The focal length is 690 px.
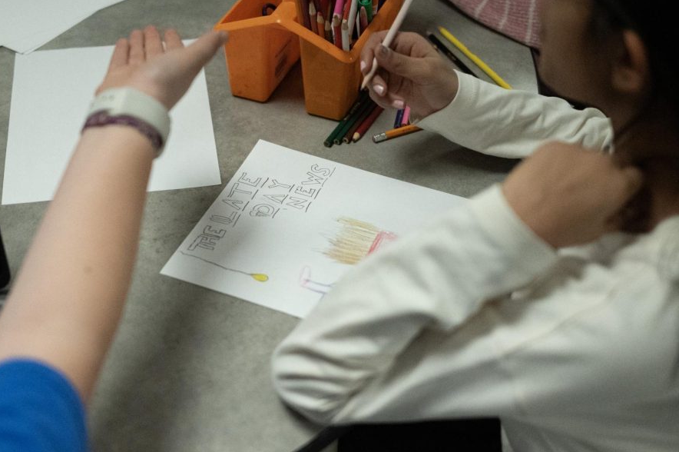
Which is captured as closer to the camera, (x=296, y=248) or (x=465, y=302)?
(x=465, y=302)

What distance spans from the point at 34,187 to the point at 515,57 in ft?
2.35

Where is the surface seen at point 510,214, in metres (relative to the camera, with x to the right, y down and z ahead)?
(0.13, -0.01, 0.55)

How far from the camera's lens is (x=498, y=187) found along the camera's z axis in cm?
57

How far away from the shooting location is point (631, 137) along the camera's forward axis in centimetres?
60

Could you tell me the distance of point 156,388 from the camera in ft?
2.03

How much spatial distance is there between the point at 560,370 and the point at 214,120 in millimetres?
565

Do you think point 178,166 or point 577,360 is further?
point 178,166

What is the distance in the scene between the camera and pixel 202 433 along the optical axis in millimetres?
588

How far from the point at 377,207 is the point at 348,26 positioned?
0.24 m

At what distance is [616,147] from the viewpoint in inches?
24.6

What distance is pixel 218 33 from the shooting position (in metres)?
0.75

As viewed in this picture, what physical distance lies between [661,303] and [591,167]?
12 cm

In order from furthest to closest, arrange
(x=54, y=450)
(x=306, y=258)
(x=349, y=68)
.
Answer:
(x=349, y=68) > (x=306, y=258) > (x=54, y=450)

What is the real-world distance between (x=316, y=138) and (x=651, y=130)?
1.42 ft

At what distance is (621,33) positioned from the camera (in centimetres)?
54

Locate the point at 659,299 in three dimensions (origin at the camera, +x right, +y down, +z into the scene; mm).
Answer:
(239, 55, 534)

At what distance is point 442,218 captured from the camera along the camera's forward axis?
569 mm

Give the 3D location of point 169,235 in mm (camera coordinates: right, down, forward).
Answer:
(-192, 11, 765)

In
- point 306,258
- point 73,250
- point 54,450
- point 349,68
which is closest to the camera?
point 54,450

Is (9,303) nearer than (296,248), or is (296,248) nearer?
(9,303)

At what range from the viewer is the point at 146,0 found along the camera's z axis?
3.74ft

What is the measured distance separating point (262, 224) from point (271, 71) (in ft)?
0.86
